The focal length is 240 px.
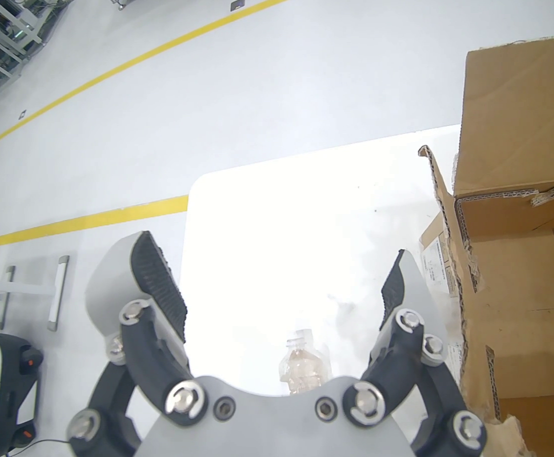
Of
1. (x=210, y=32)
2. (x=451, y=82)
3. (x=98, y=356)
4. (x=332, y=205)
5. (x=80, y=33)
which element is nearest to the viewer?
(x=332, y=205)

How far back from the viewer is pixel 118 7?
246.2 centimetres

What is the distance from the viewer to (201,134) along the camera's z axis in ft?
4.866

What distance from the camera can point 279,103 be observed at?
4.484 feet

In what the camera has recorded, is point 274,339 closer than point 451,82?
Yes

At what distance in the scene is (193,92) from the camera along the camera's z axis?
1621 mm

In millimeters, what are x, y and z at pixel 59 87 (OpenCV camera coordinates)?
(-2220, -1443, 2333)

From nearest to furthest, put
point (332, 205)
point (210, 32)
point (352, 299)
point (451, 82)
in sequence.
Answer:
point (352, 299), point (332, 205), point (451, 82), point (210, 32)

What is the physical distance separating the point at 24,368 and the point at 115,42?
2.760m

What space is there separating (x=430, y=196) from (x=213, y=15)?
7.442 feet

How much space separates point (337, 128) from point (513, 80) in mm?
1106

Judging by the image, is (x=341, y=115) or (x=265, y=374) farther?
(x=341, y=115)

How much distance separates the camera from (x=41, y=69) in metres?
2.694

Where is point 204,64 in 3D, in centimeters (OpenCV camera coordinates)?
(-50.3, -114.3, 167.3)

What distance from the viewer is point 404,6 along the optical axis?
129.8cm

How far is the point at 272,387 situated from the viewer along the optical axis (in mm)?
375

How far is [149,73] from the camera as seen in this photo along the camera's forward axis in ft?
6.089

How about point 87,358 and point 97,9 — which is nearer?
point 87,358

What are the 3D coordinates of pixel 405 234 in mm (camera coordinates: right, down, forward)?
(209, 10, 382)

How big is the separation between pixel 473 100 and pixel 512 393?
365mm

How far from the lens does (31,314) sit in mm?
1500

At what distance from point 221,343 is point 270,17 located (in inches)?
79.68

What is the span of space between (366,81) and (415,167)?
1.070 m
